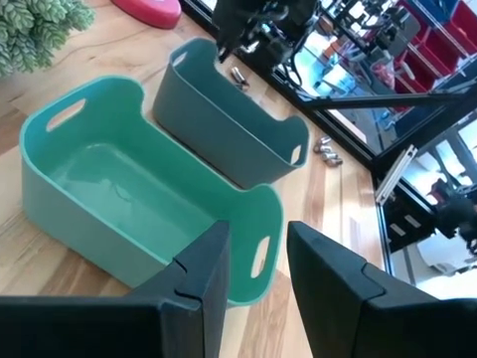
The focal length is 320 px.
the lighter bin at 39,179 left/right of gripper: Left.
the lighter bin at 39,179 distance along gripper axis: 8.0 cm.
